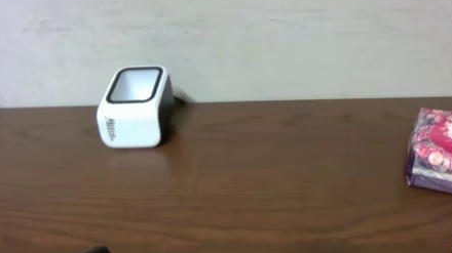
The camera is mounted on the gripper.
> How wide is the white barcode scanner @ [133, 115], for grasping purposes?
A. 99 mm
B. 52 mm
A
